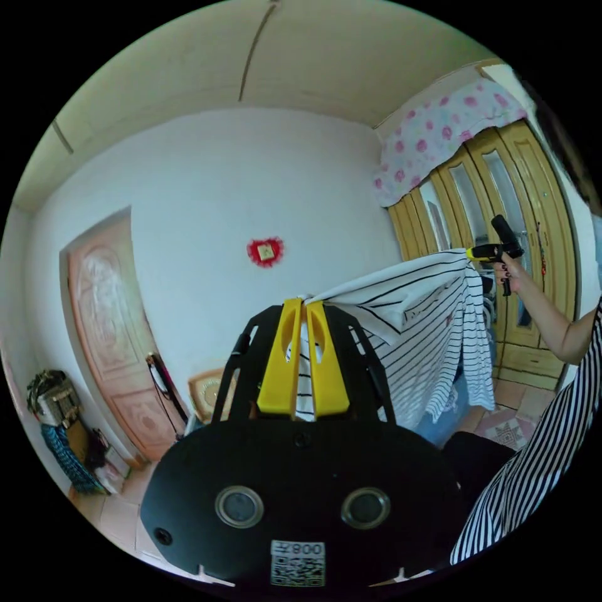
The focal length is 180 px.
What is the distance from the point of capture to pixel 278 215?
4.407ft

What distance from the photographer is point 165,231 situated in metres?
1.065

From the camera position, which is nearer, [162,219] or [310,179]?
[162,219]

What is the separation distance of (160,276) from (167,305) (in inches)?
8.92

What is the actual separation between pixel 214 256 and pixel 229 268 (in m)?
0.149

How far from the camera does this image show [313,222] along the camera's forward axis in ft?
4.749

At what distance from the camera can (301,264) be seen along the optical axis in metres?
1.452

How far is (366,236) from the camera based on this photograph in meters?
1.631

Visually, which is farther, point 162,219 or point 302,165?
point 302,165

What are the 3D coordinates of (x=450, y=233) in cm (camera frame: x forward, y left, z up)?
(109.8, -123.6, 61.0)

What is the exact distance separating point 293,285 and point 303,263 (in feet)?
0.678

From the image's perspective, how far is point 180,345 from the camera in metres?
1.167

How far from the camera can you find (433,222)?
48.32 inches

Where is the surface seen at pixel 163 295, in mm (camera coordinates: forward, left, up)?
(1106, 1072, 87)

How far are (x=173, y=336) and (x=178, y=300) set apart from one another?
0.283 m

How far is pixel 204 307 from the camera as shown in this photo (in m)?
1.223

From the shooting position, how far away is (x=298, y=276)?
4.779 feet

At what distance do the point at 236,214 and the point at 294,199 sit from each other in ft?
1.687

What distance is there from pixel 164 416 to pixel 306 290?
178.4cm

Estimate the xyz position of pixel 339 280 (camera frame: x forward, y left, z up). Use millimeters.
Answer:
(1588, -333, 236)
